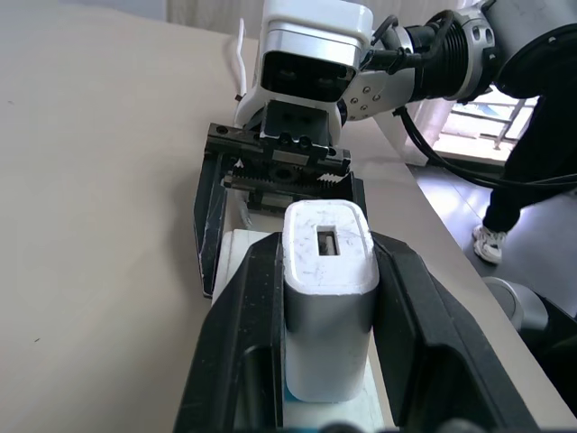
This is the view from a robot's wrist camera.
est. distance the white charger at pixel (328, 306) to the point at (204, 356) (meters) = 0.030
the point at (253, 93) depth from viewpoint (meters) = 0.188
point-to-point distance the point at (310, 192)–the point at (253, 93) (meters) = 0.061
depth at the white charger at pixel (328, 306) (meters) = 0.079
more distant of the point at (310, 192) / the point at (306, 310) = point at (310, 192)
